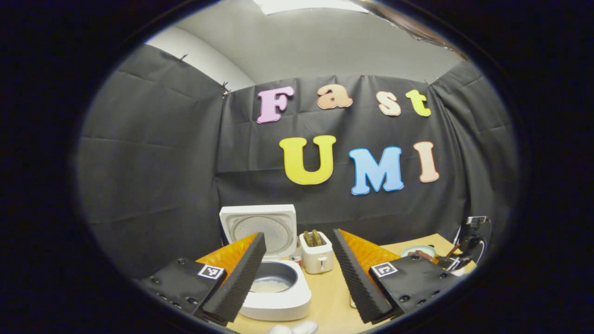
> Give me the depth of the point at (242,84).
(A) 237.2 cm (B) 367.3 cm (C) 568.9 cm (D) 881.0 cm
A
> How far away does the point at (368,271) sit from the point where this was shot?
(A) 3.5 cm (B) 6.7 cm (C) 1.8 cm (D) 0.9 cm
B
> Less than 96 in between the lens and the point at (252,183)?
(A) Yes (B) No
A
